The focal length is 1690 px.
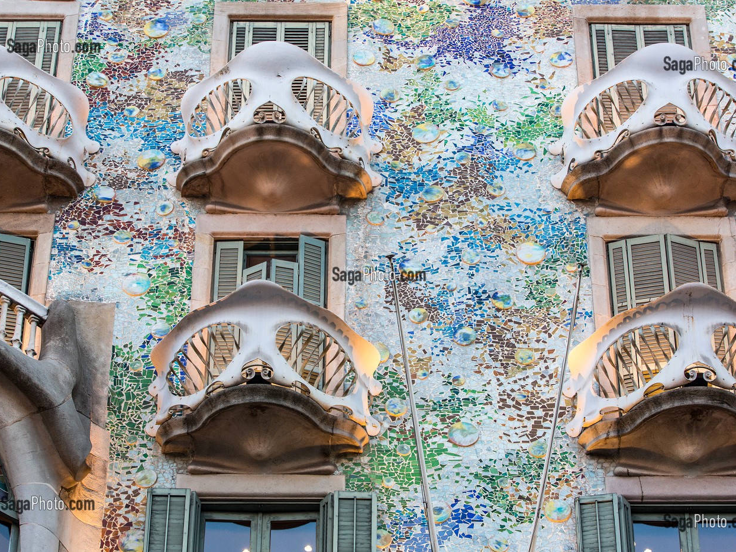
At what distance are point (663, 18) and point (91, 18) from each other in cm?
698

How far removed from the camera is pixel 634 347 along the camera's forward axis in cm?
1701

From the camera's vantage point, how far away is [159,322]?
17.8m

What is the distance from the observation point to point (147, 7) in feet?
67.7

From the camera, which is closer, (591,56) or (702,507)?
(702,507)

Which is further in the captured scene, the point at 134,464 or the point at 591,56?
the point at 591,56

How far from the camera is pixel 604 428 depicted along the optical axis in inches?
655

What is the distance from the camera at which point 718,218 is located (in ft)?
61.2

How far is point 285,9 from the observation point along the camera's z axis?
67.7 ft

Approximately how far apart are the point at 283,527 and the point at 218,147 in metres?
4.40

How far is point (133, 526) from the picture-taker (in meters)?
16.3

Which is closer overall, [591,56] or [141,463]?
[141,463]

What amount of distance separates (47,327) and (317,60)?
4.44m

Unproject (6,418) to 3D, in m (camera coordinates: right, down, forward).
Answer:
(-3.35, 1.32, 15.68)

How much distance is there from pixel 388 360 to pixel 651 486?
3.01 meters

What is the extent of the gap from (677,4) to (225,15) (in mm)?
5549

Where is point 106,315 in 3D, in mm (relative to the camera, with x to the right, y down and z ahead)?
(-2763, 412, 17815)

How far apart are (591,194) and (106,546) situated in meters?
6.60

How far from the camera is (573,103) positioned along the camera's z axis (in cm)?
1913

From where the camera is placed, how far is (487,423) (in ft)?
55.9

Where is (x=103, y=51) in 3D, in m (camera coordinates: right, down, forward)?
(-3.17, -2.70, 20.24)
